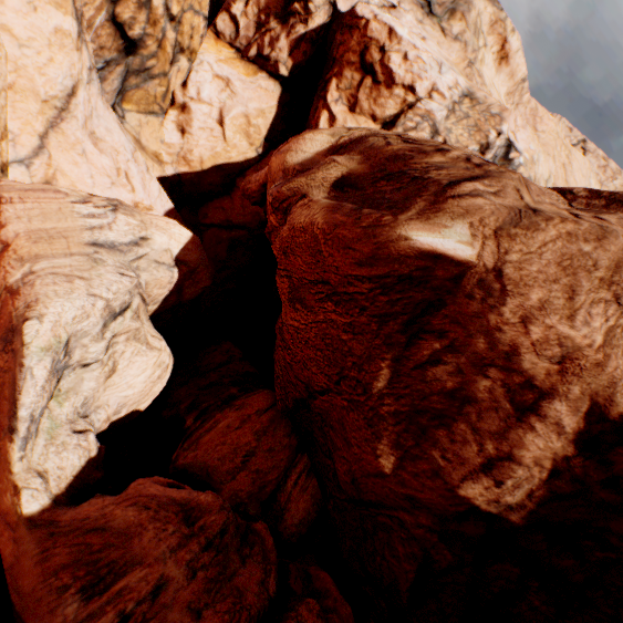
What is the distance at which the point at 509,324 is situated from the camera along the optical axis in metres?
7.80

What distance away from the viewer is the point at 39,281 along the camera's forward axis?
811 centimetres

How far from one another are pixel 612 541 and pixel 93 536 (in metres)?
10.7

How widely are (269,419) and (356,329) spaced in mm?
7220

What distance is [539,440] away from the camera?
800 centimetres

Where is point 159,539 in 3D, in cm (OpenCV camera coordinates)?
(-286, 430, 649)

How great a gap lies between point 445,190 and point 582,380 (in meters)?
5.42

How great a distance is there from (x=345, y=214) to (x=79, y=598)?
9.86 m

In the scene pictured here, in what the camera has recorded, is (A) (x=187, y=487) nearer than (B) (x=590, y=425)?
No

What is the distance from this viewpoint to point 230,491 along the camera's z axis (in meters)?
13.2

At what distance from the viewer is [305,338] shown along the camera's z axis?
10873 mm

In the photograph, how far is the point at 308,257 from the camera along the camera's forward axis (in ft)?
35.4

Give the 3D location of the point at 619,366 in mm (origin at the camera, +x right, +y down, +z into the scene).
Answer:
(6444, 1171, 7585)

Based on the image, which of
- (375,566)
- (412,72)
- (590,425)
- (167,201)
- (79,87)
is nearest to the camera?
(590,425)

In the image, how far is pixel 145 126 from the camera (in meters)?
23.6

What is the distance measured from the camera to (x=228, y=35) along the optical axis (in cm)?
2709

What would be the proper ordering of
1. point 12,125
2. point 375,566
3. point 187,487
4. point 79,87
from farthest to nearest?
point 79,87
point 12,125
point 375,566
point 187,487

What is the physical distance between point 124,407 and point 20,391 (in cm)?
434

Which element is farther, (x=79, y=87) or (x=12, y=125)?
(x=79, y=87)

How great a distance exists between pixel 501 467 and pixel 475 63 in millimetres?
34952

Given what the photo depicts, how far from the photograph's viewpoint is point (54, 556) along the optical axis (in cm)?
567

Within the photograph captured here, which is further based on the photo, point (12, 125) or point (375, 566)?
point (12, 125)

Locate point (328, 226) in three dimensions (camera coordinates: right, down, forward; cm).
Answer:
(45, -238, 1002)
